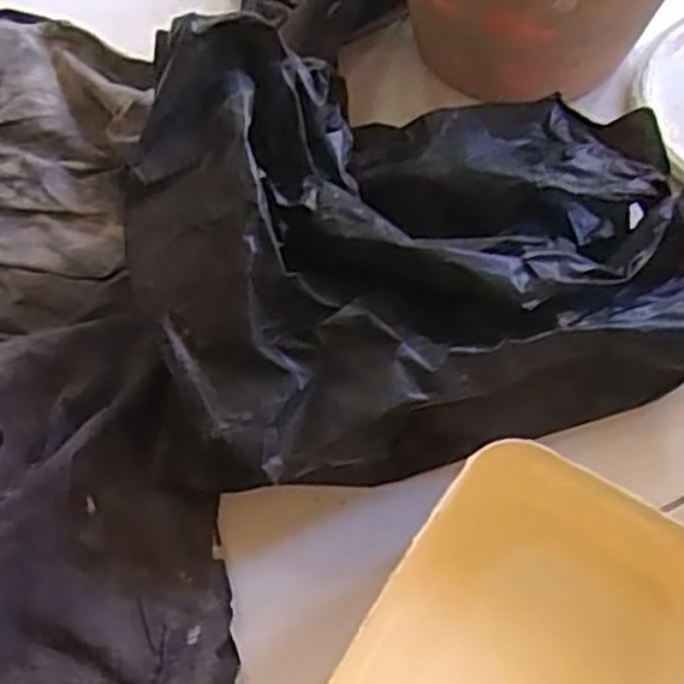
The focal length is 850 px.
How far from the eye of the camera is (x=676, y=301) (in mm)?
519

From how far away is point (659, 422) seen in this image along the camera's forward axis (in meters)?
0.508

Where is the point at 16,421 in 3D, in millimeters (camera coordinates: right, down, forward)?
(-190, 46, 485)

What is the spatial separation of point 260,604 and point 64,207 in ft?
1.001

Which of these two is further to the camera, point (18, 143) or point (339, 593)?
point (18, 143)

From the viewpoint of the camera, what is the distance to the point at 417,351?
1.412 ft

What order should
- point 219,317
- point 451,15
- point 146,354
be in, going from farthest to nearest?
point 451,15, point 146,354, point 219,317

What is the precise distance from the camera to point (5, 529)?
45.1cm

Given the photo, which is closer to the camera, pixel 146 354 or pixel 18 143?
pixel 146 354

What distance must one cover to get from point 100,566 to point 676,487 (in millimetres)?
336

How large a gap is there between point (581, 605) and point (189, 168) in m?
0.306

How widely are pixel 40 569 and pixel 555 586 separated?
10.96 inches

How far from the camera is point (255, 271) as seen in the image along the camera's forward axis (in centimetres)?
42.9

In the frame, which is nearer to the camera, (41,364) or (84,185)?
(41,364)

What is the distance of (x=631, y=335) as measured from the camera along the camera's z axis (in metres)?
0.471

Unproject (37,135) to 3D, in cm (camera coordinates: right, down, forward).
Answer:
(-21.6, -14.6, 60.6)

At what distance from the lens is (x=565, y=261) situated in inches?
17.78

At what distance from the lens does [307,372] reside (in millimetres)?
446

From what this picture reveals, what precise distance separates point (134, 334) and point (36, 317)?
0.303 ft

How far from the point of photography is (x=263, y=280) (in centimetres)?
43.2

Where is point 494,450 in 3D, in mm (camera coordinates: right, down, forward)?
(76, 54, 420)

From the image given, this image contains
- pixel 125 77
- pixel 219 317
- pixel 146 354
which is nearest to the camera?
pixel 219 317

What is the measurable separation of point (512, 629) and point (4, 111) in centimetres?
49.2
